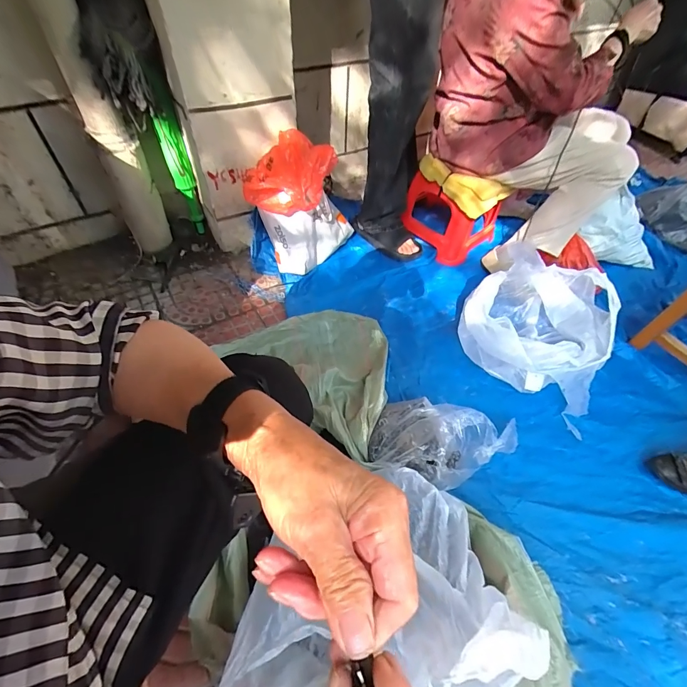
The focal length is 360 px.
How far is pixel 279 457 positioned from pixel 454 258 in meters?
1.186

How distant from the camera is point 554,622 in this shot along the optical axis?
22.56 inches

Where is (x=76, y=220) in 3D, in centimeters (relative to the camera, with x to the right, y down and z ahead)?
(-80.4, -36.9, 108.0)

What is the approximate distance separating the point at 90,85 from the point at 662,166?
2398 mm

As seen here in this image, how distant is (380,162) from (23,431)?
1144mm

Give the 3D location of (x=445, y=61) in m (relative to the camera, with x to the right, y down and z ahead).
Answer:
(0.256, -0.703, 0.895)

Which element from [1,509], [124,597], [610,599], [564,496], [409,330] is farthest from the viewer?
[409,330]

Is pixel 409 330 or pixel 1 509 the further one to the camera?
pixel 409 330

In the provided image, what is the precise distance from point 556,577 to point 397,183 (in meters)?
1.121

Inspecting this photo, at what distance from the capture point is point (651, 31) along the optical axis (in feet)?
2.794

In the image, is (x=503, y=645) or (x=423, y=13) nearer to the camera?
(x=503, y=645)

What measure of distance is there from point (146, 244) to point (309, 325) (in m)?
0.635

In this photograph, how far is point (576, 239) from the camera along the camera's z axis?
1186mm

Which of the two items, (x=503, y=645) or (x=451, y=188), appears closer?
(x=503, y=645)

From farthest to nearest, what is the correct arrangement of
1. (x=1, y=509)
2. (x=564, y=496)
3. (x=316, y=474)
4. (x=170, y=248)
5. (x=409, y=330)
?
1. (x=170, y=248)
2. (x=409, y=330)
3. (x=564, y=496)
4. (x=1, y=509)
5. (x=316, y=474)

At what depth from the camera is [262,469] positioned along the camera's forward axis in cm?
18.9

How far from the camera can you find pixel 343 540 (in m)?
0.172

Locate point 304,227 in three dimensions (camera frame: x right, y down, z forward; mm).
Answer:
(-114, -337, 1041)

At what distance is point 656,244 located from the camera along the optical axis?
133.6cm

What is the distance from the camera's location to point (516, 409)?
918mm

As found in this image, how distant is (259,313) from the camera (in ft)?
3.481

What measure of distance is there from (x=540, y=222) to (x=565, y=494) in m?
0.782

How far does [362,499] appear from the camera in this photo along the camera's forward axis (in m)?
0.180
